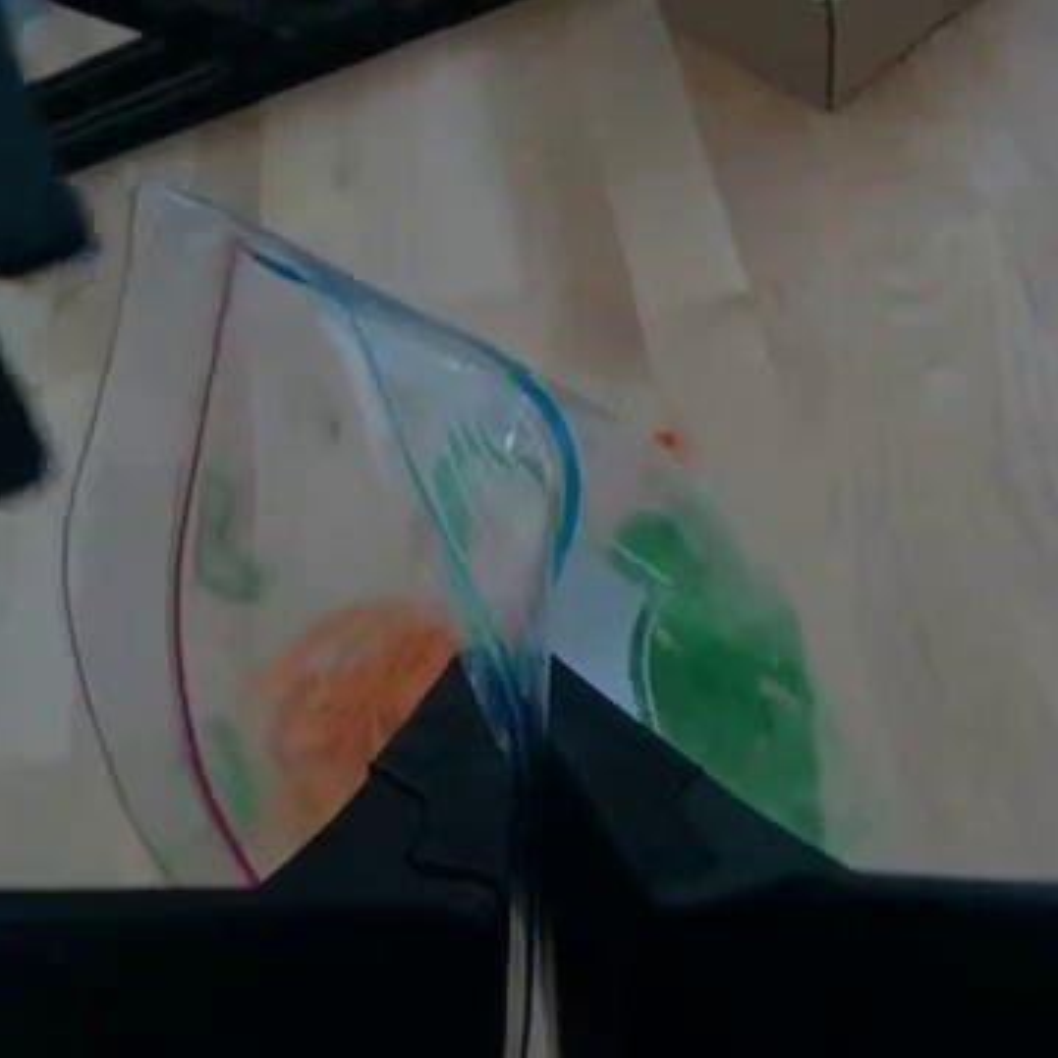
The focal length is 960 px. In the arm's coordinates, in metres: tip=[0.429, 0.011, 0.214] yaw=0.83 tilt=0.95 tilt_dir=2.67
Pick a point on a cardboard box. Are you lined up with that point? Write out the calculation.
Cardboard box: at (817, 42)
Going straight down, the gripper lands at: (687, 946)
Error right in the image ≈ 0.100 m
Error up in the image ≈ 0.317 m
Image right, in the arm's axes = (cos(yaw), sin(yaw)) = (cos(0.83), sin(0.83)) = (0.675, 0.738)
Image up, in the arm's axes = (-sin(yaw), cos(yaw)) = (-0.738, 0.675)
Move = error right × image right + error up × image up = 0.100 × (0.675, 0.738) + 0.317 × (-0.738, 0.675) = (-0.166, 0.288) m
Target = tip + move = (0.429, 0.011) + (-0.166, 0.288) = (0.263, 0.299) m
Length of the move = √((-0.166)² + 0.288²) = 0.332 m
Lined up (within 0.02 m)? 0.332 ≥ 0.02, so no
